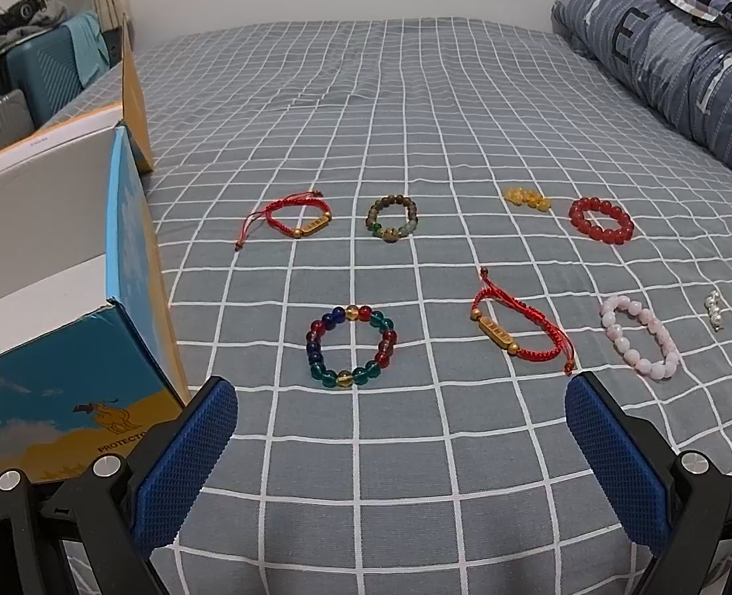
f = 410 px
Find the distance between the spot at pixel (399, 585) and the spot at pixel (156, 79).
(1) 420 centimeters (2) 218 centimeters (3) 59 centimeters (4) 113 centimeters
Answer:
(4)
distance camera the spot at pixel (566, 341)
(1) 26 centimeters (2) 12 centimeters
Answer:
(1)
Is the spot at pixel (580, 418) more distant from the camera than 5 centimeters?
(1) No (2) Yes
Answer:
(2)
